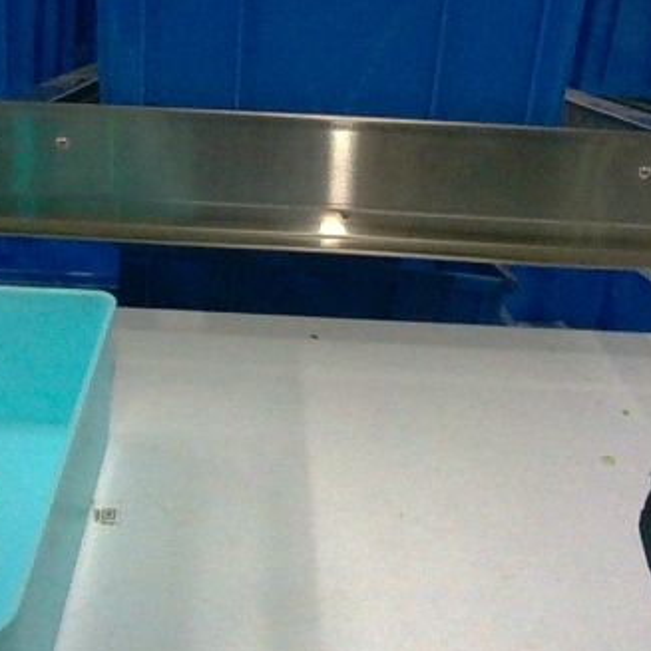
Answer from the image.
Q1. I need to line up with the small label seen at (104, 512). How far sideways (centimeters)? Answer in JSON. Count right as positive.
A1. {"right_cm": -9.1}

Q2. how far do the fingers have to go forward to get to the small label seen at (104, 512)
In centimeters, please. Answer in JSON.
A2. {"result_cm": 25.9}

